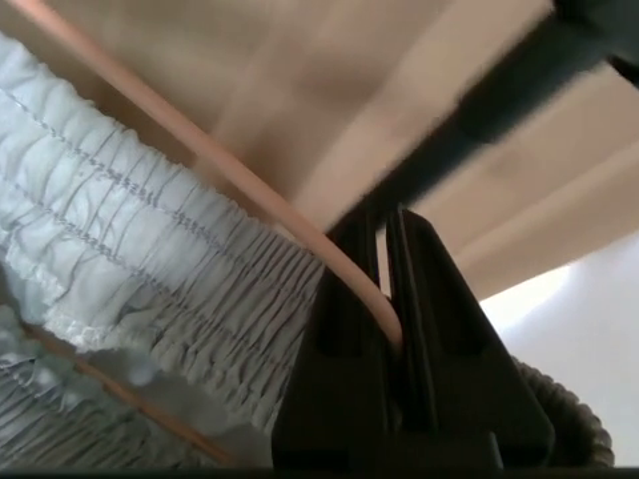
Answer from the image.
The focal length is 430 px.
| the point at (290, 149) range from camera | 594 mm |
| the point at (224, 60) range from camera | 446 mm |
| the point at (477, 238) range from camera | 842 mm |
